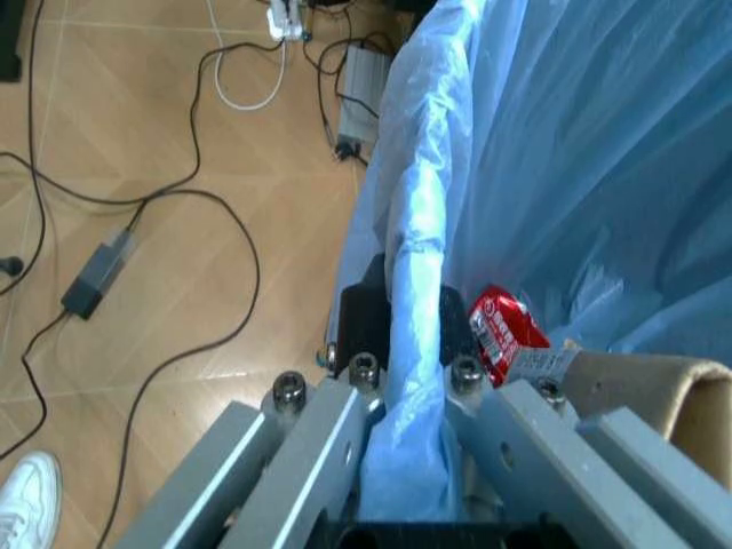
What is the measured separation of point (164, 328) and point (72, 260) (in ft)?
0.814

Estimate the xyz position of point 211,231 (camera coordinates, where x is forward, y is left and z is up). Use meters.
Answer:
(0.933, 0.389, 0.080)

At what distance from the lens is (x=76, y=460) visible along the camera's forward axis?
2.445ft

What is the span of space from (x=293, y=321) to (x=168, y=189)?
16.26 inches

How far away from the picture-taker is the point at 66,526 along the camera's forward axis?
2.340 ft

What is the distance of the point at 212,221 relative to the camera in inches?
37.01

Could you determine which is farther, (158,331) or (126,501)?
(158,331)

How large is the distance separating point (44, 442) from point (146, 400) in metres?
0.192

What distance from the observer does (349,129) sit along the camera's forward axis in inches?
41.05

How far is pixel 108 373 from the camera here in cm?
80.0

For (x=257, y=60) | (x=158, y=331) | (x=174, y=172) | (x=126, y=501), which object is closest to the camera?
(x=126, y=501)

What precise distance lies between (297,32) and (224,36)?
8.59 inches

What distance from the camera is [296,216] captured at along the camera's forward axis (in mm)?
986

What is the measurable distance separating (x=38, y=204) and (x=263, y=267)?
54.0 centimetres

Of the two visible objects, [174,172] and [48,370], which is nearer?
[48,370]

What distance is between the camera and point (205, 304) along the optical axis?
2.882ft

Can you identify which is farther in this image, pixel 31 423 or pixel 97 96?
pixel 97 96

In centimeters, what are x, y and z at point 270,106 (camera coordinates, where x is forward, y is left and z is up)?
(106.9, 27.4, 36.1)

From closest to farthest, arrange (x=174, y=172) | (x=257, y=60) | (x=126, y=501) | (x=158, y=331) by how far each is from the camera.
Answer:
(x=126, y=501) < (x=158, y=331) < (x=174, y=172) < (x=257, y=60)

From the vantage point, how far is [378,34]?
120.9cm

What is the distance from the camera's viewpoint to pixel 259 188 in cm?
98.9

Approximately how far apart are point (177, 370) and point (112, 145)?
0.486 metres

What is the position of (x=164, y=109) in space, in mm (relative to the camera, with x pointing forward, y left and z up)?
(1006, 550, 337)
